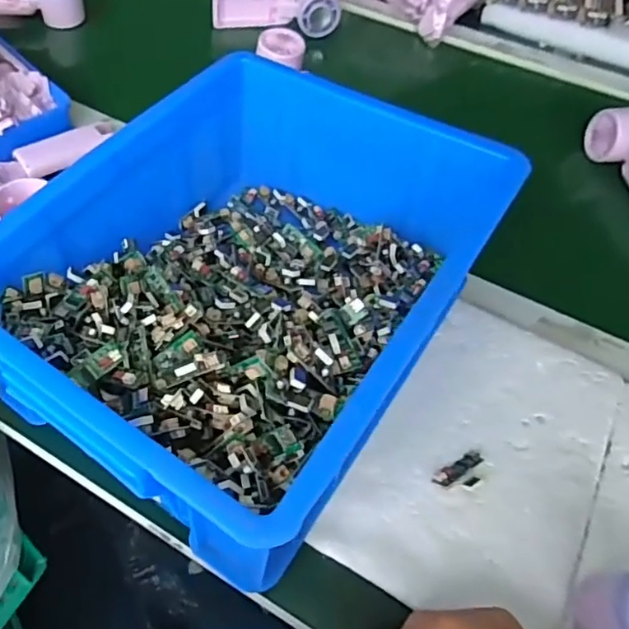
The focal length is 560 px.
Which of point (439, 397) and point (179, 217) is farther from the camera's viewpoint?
point (179, 217)

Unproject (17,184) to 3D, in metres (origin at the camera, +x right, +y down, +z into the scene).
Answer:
(-0.263, -0.116, 0.462)

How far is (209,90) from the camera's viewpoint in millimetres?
466

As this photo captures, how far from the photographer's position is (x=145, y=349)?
0.337 meters

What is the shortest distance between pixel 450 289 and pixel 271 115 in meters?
0.260

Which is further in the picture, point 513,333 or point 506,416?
point 513,333

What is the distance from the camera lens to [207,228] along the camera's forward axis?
1.645 feet

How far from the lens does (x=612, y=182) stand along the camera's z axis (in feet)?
2.206

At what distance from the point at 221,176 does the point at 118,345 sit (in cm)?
26.4

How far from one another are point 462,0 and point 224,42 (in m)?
0.312

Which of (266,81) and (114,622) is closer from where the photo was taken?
(266,81)

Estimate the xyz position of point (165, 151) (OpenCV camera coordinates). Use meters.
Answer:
(-0.124, -0.135, 0.451)

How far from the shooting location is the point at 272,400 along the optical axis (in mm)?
319

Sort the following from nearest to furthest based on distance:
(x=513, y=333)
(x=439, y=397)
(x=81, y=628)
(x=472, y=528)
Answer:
1. (x=472, y=528)
2. (x=439, y=397)
3. (x=513, y=333)
4. (x=81, y=628)

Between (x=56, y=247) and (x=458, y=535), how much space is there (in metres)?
0.339

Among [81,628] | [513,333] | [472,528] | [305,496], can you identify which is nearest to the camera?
[305,496]

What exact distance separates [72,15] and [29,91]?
0.212m

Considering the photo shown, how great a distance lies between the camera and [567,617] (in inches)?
14.75

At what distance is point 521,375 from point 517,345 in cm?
3.1

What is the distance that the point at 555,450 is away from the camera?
44.6cm

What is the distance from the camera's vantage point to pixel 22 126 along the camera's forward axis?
1.748 ft

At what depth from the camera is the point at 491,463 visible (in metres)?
0.427

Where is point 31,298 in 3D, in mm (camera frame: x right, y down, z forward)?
(-193, -11, 356)
